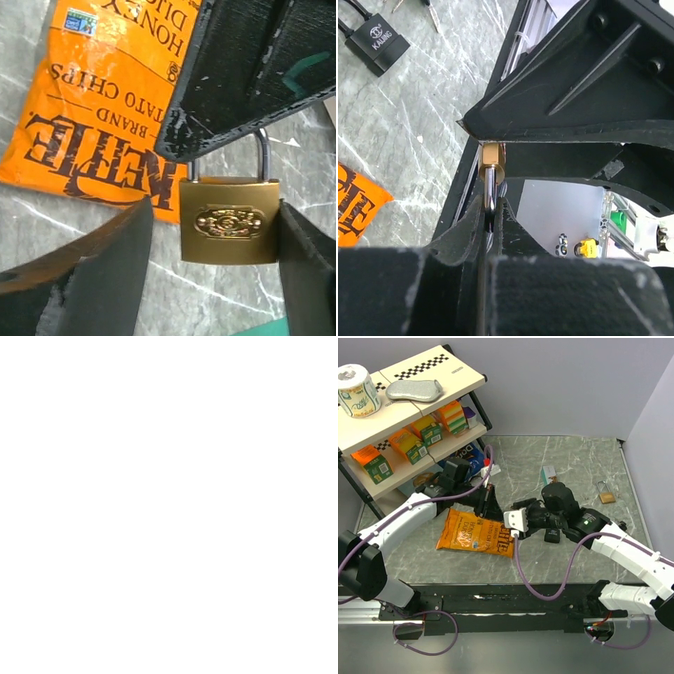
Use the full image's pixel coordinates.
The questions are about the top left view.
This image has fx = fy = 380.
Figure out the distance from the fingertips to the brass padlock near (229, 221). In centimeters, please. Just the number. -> 1.6
